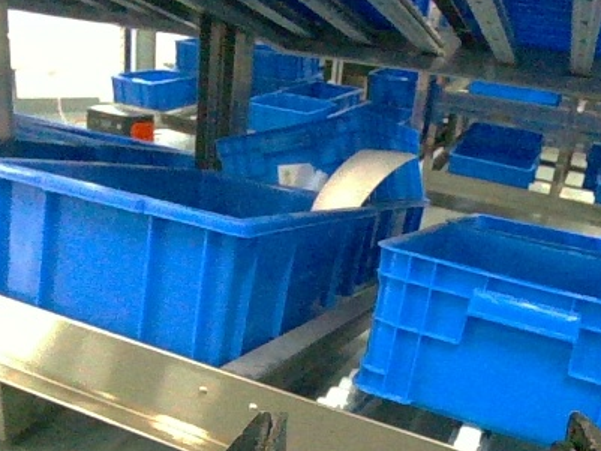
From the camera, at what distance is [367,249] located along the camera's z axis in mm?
1076

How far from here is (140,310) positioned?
67.6 cm

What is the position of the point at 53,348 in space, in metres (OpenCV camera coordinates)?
(-0.282, 0.143, 0.716)

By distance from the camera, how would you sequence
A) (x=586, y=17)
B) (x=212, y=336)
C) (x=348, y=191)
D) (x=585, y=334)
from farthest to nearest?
(x=348, y=191) > (x=586, y=17) > (x=212, y=336) > (x=585, y=334)

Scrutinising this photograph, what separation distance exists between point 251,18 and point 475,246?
0.710 meters

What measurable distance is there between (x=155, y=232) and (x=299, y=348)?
21.2cm

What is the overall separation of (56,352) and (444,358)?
44.1 centimetres

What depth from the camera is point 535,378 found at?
1.915ft

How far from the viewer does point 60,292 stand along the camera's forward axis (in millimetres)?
728

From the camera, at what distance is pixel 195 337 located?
65.0 cm

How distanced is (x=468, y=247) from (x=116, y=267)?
23.12 inches

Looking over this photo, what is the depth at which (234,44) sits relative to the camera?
1.421 m

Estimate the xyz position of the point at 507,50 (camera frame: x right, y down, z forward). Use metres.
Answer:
(0.397, -0.338, 1.159)

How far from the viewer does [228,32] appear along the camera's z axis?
4.640 ft

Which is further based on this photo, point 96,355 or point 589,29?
point 589,29

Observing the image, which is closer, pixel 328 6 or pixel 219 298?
pixel 219 298

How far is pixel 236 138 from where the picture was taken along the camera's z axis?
1211 mm

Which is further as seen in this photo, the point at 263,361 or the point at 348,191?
the point at 348,191

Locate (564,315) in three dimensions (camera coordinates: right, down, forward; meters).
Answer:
(0.253, 0.086, 0.552)

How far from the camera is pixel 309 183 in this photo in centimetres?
115.9

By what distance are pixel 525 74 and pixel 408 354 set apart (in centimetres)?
87.9

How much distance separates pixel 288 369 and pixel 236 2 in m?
0.860

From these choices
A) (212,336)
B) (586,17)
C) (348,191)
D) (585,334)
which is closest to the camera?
(585,334)
